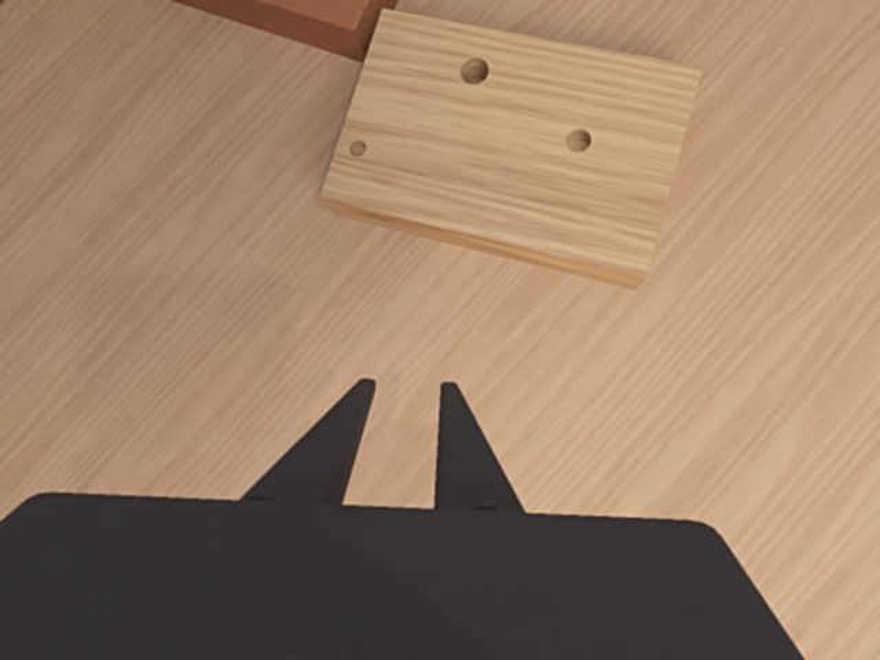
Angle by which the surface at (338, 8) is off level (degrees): 0
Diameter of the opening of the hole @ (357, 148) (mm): 7
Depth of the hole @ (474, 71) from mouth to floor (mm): 14
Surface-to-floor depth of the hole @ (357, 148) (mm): 4
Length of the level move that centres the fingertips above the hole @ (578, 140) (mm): 108
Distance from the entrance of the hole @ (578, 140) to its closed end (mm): 8
